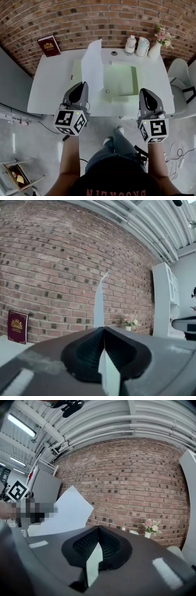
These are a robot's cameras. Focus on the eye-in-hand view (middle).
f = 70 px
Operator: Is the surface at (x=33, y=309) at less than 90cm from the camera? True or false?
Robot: True.
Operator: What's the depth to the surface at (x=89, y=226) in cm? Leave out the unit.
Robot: 67.4
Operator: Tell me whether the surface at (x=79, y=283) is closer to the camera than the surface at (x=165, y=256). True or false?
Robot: True.
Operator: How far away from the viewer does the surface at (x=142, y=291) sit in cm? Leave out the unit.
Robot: 96.8
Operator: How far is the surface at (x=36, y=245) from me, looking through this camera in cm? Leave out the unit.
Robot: 45.8
